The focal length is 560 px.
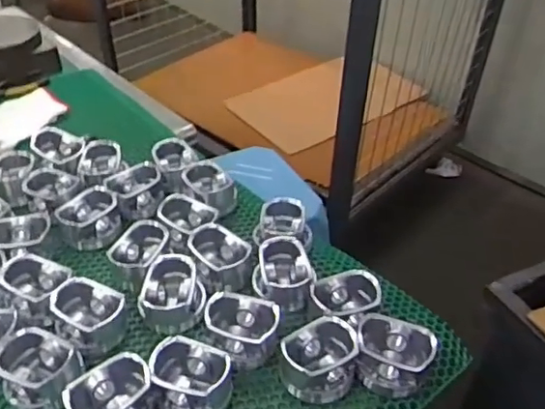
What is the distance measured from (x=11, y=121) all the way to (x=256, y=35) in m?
1.525

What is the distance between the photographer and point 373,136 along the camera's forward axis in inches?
55.85

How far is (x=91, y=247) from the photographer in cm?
74.5

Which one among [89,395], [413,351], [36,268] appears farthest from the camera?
[36,268]

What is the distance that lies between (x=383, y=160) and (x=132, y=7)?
1040mm

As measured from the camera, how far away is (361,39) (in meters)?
1.168

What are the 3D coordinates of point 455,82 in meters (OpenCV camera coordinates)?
(0.534, -0.355, 1.633)

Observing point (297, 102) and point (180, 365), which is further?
point (297, 102)

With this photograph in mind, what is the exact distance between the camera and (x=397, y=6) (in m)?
1.157

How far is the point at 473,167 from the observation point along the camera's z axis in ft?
6.371

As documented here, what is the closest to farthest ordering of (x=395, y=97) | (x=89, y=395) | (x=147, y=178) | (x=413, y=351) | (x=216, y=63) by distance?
(x=89, y=395), (x=413, y=351), (x=147, y=178), (x=395, y=97), (x=216, y=63)

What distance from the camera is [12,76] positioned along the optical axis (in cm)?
105.4

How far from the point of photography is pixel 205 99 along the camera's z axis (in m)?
1.784

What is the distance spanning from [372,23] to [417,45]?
22.4 centimetres

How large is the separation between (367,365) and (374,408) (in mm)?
42

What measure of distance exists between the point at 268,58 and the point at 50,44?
115.1 centimetres

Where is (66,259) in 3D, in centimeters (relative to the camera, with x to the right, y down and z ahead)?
(-26.3, 7.0, 71.4)

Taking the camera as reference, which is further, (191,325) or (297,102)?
(297,102)

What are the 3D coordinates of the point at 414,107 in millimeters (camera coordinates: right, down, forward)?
(376, -257, 1488)

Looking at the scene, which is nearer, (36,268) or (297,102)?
(36,268)

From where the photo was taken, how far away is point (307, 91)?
162.5 cm

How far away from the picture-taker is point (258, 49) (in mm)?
2190

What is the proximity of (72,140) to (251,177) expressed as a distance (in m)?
0.460
